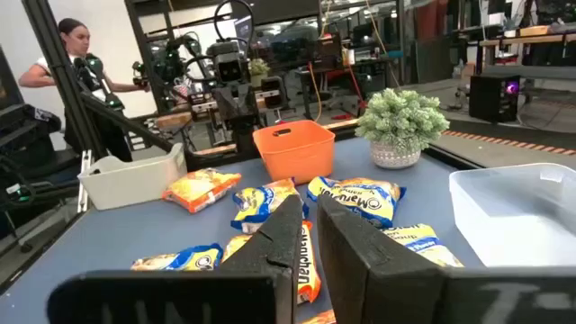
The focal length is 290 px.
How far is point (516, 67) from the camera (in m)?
3.132
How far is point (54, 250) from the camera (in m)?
0.480
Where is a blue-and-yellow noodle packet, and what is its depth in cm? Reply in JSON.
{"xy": [369, 196], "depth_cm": 39.8}
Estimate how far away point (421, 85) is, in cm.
536.4
